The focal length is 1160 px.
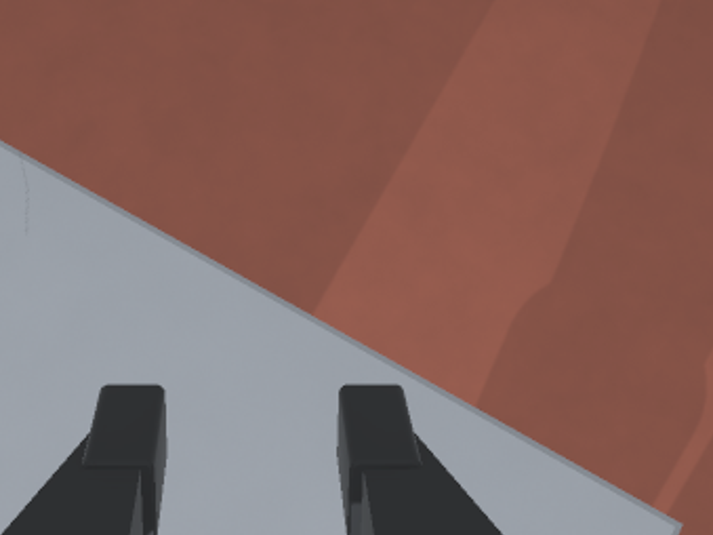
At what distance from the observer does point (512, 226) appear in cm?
130.7

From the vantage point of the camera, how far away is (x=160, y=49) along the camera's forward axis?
1.323 meters

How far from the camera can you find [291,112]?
131.8 cm

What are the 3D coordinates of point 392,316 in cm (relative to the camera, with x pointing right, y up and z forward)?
(3.8, -5.3, 125.9)

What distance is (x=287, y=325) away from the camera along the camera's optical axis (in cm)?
28.2

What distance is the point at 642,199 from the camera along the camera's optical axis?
4.382 feet

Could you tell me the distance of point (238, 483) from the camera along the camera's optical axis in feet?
0.882

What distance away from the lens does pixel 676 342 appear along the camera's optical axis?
1.288 meters

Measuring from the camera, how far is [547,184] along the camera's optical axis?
132.8cm

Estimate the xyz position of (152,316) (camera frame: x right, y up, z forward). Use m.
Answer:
(-0.049, -0.012, 0.278)

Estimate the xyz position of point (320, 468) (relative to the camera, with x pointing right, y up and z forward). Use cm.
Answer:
(-0.8, -4.7, 27.2)

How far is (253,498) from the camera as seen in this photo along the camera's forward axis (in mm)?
268
